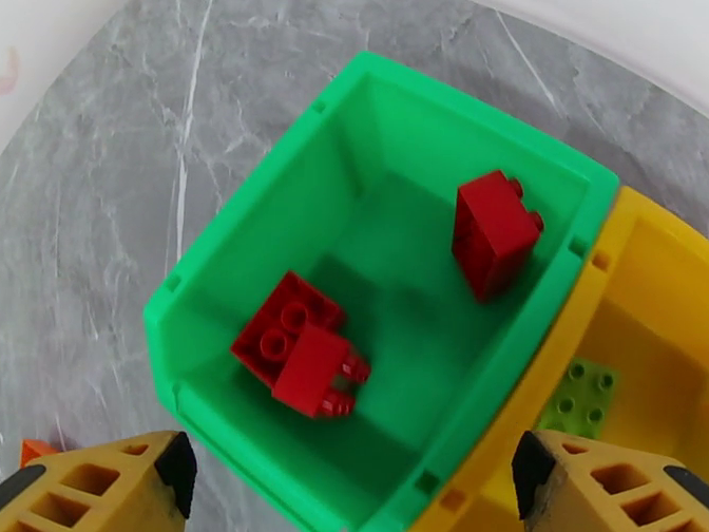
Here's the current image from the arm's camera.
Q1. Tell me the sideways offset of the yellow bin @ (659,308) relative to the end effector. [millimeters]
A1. 141 millimeters right.

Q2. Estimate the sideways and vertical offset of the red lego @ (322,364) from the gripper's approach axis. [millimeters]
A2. 12 millimeters left, 32 millimeters down.

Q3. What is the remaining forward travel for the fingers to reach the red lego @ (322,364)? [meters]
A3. Around 0.066 meters.

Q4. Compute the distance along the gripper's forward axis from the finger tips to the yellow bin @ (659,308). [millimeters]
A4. Around 72 millimeters.

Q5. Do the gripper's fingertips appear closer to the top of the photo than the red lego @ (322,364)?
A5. No.

